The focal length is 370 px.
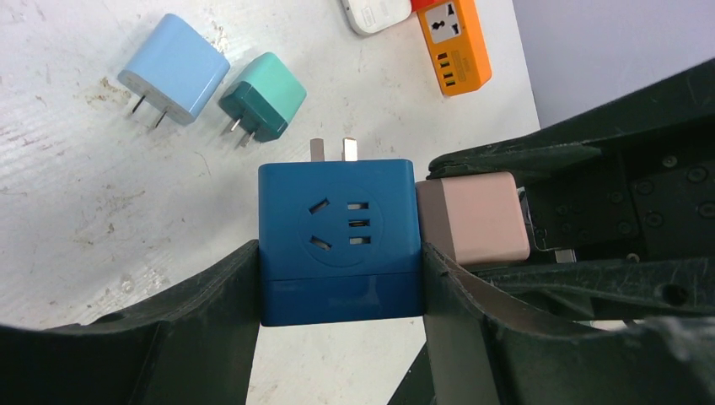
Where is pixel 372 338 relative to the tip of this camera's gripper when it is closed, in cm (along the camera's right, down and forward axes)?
(2.1, 10.9, 19.9)

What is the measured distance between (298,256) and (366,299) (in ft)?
0.09

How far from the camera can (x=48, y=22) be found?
178 millimetres

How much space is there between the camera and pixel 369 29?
12.45 inches

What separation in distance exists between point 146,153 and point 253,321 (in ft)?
0.46

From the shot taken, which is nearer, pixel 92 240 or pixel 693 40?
pixel 92 240

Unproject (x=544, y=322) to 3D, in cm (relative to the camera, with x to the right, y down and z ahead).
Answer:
(3.6, 2.2, 6.9)

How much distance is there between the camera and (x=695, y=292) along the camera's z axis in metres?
0.13

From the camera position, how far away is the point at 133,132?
20.5cm

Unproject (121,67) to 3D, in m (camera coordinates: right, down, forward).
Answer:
(-0.130, -0.077, 0.200)

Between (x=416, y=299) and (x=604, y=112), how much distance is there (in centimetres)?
11.4

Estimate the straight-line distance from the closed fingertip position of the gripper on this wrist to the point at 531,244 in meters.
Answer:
0.11

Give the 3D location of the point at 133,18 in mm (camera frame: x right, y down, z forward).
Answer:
(-126, -106, 204)

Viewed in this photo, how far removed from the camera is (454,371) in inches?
3.67

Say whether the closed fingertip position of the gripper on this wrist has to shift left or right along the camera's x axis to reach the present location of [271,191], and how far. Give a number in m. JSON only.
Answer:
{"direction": "left", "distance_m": 0.025}

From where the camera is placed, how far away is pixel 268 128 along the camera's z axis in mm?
240

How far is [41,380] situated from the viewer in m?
0.05

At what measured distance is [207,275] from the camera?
0.11m

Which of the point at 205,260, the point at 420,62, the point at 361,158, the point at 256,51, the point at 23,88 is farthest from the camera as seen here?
the point at 420,62

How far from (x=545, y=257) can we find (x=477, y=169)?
73 mm

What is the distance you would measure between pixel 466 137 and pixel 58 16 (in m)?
0.41

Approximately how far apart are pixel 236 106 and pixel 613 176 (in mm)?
214

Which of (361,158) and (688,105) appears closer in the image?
(688,105)

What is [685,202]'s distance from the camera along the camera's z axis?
0.15m

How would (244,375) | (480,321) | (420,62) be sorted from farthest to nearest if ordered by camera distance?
(420,62), (244,375), (480,321)

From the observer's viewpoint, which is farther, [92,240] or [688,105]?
[92,240]

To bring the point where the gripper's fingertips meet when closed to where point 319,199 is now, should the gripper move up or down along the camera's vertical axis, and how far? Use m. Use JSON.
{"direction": "up", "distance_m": 0.020}
